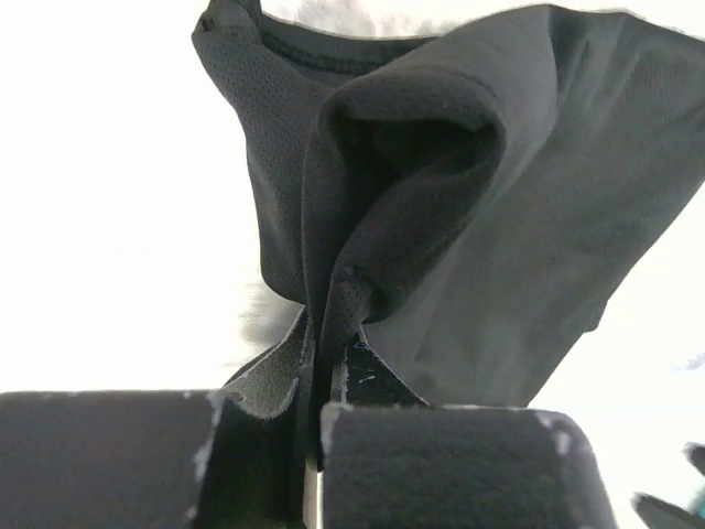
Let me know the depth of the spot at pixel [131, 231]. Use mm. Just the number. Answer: 190
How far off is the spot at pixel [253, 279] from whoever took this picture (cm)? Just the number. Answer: 21.3
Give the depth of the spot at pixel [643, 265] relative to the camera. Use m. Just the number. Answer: 0.264
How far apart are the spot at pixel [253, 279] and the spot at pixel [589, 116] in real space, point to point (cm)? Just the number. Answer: 18.4
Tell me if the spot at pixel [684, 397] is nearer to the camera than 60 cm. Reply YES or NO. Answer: YES
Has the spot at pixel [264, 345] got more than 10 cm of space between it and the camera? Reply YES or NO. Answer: YES
